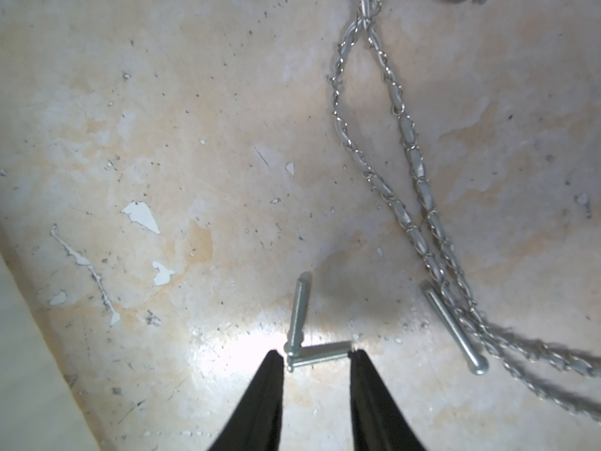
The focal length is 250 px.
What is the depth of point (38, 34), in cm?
12.1
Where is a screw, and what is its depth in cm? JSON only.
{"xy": [291, 348], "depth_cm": 12.3}
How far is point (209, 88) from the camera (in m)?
0.117
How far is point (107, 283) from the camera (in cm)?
12.9
